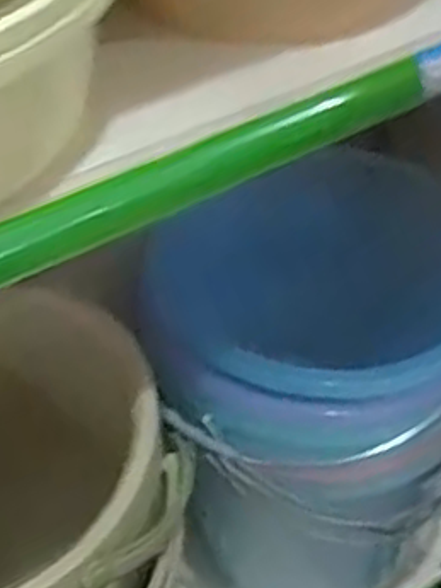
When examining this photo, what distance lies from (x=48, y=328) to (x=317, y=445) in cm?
33.5

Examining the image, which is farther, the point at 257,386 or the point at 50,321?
the point at 50,321

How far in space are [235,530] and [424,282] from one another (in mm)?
404

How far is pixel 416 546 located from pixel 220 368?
537 mm

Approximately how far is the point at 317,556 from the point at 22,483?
40.5cm

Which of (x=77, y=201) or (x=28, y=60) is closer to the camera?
(x=28, y=60)

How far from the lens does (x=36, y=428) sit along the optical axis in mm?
1151

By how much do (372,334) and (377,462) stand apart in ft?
1.104

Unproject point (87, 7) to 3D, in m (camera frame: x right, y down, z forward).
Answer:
(-0.075, -0.161, 0.556)

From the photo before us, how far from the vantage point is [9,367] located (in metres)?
1.125

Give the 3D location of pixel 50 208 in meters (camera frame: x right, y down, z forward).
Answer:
(-0.108, -0.054, 0.636)

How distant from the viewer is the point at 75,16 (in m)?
0.544

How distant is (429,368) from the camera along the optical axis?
3.101 ft

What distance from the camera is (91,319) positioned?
1111 mm

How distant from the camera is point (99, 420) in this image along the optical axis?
1.157 m

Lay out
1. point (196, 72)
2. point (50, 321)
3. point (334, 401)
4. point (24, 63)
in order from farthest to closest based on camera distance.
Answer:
point (50, 321) > point (334, 401) > point (196, 72) > point (24, 63)

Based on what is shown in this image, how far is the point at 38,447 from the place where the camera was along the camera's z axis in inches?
45.57

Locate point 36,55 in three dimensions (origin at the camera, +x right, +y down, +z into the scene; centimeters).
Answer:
(-9.8, -12.7, 52.8)

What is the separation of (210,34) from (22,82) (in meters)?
0.277

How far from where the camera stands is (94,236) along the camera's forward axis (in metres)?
0.670

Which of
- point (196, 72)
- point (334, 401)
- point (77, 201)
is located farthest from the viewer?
point (334, 401)

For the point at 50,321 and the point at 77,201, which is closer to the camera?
the point at 77,201

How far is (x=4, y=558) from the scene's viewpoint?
1167mm
